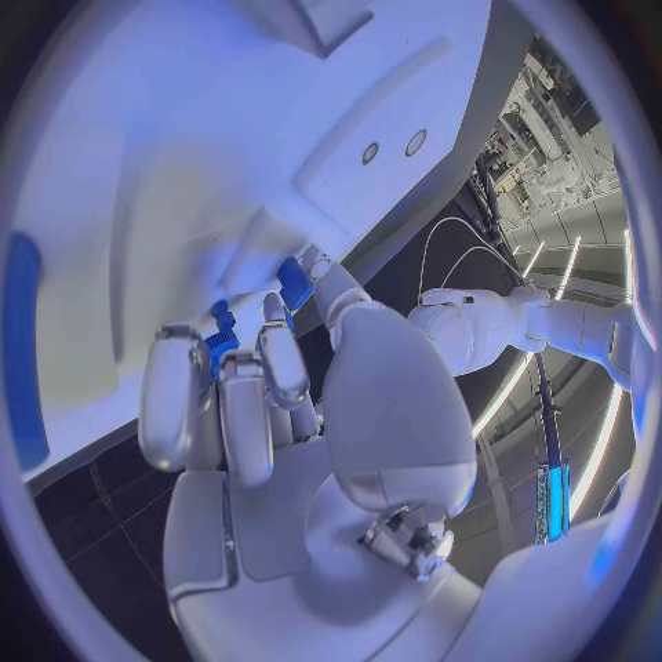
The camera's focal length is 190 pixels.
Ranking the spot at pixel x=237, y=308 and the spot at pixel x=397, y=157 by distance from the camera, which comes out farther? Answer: the spot at pixel x=237, y=308
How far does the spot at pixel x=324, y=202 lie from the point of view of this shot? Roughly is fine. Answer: roughly 10 cm
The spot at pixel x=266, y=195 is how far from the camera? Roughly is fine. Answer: roughly 8 cm
